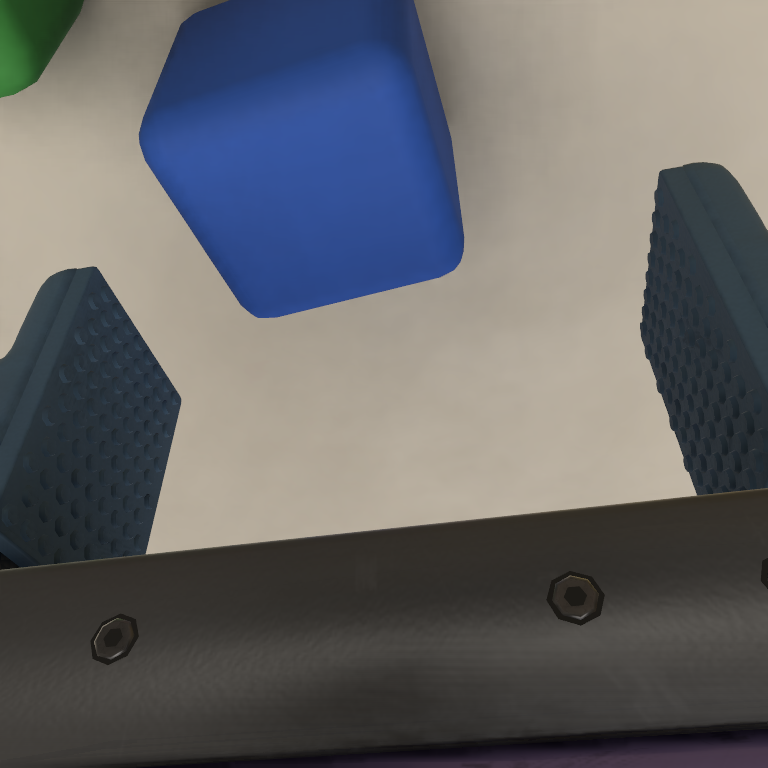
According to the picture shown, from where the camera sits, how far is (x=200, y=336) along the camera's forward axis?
269 mm

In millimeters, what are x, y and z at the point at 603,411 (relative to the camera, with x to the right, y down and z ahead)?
(96, 12, 308)

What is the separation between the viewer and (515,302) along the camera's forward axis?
0.257 m

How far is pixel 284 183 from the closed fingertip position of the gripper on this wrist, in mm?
38

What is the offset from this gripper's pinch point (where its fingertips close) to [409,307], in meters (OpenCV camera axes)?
(0.010, -0.013, 0.128)

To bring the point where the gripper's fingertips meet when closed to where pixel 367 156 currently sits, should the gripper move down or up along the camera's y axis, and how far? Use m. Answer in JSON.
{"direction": "up", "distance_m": 0.031}

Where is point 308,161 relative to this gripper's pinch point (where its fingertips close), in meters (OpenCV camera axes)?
(-0.015, -0.030, 0.013)

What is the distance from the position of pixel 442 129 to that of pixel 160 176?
6.9 cm

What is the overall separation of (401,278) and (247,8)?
7.1 cm

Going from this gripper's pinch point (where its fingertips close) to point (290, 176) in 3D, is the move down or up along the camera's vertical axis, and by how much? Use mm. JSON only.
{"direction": "up", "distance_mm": 28}

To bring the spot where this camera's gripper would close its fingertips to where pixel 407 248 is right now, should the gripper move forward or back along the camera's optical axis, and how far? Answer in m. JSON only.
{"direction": "forward", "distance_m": 0.030}

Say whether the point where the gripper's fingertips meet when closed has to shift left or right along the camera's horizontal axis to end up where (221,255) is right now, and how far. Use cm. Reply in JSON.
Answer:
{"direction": "left", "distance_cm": 3.8}

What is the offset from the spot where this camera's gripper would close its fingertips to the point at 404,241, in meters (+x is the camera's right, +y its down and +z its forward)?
(0.005, -0.017, 0.029)

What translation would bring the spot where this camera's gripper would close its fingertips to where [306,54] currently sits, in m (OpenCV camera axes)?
(-0.015, -0.048, 0.005)

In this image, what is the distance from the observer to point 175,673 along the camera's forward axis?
64mm

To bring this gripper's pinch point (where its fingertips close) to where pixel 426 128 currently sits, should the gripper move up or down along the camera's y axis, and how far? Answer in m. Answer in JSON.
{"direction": "up", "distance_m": 0.037}

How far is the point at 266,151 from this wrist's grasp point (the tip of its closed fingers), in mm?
41

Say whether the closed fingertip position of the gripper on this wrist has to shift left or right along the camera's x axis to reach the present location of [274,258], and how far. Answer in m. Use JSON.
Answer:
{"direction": "left", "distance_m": 0.025}

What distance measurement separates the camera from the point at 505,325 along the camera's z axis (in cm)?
26.6

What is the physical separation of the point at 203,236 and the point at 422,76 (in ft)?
0.195
